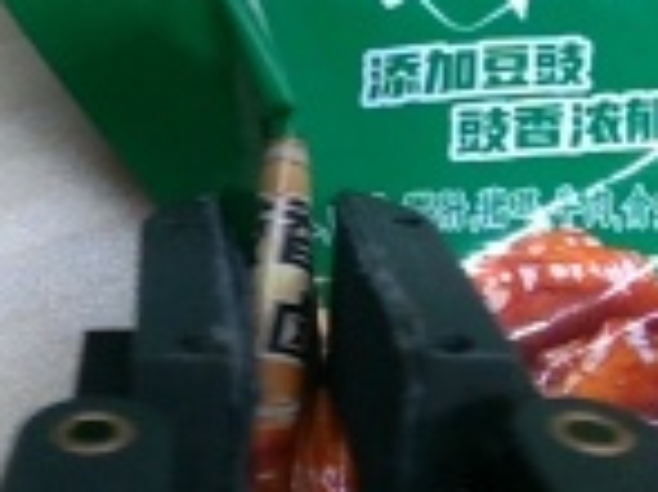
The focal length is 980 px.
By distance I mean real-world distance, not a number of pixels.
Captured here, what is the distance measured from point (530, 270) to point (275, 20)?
0.123 ft

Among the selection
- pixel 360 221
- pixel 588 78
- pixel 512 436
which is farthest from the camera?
pixel 588 78

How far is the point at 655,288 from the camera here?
113mm

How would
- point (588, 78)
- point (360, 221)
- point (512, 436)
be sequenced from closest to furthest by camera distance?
point (512, 436) < point (360, 221) < point (588, 78)

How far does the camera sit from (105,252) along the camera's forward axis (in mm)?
112

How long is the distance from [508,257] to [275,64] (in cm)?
3.2

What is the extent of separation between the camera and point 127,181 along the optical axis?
0.115 meters

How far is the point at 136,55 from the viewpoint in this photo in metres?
0.101

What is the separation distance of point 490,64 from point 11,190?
0.059 metres

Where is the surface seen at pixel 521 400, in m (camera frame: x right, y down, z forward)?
(0.014, 0.011, 0.073)

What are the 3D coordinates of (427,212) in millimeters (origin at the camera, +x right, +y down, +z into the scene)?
(10, -3, 101)

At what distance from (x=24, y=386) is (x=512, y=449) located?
60 mm

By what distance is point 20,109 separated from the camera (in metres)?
0.117

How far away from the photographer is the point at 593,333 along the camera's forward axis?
0.333 feet

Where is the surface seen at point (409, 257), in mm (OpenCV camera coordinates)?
(7, 1, 85)

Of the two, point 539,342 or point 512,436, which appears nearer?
point 512,436

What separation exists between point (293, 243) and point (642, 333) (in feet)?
0.131

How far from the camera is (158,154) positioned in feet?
0.355

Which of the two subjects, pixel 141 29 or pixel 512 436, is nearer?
pixel 512 436

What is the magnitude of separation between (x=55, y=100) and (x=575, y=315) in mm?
66

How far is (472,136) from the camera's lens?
0.117 m

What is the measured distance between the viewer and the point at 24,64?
0.119 m
